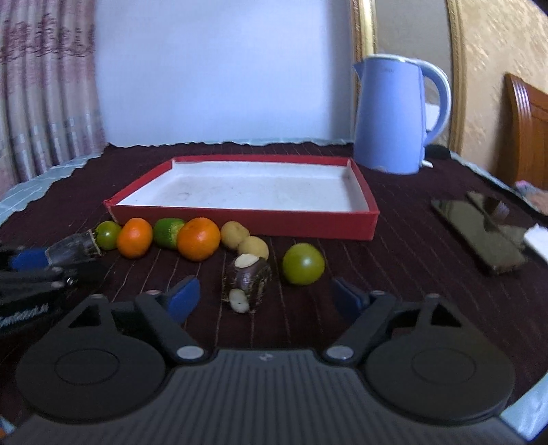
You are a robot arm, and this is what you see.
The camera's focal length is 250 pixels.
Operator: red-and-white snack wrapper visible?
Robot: No.
Operator: Can you see a green round fruit?
Robot: Yes.
Operator: Camera distance of the light blue electric kettle? (Use 'N/A' if it's out of view.)
Robot: 15.9 in.
